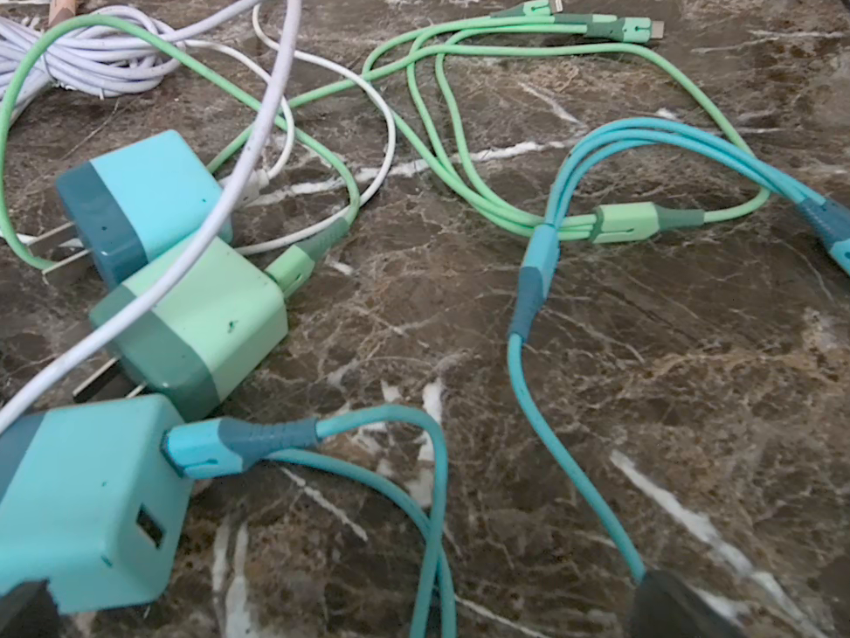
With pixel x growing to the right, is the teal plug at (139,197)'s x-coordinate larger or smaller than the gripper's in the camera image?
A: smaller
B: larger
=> A
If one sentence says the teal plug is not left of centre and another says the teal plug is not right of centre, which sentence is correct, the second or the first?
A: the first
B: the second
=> B
